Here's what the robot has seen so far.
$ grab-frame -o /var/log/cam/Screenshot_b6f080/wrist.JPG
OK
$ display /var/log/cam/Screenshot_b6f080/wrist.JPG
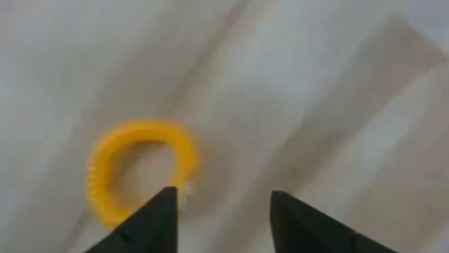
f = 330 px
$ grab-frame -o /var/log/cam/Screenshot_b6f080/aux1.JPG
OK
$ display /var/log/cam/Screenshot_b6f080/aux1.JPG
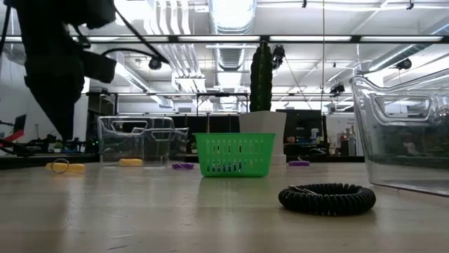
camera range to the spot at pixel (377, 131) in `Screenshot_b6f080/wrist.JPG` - 6.4 inches
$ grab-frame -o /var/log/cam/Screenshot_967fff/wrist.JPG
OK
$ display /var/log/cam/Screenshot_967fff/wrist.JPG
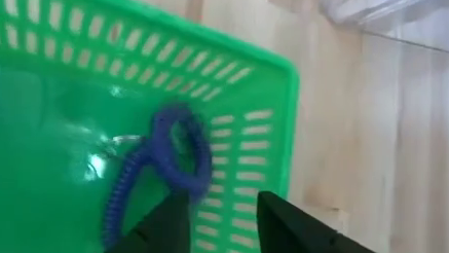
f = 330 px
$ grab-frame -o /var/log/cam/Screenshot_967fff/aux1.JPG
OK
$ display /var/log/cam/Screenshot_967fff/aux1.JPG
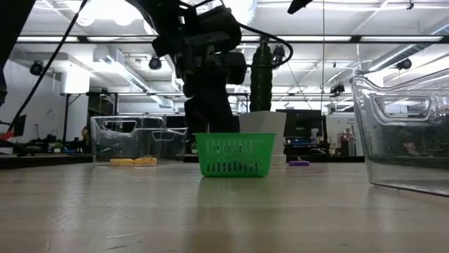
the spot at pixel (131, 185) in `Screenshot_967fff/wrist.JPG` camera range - 5.9 inches
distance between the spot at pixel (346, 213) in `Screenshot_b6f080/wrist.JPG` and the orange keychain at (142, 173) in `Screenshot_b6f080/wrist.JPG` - 4.0 inches
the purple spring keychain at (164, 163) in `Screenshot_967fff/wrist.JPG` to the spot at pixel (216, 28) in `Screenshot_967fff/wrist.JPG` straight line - 3.5 inches
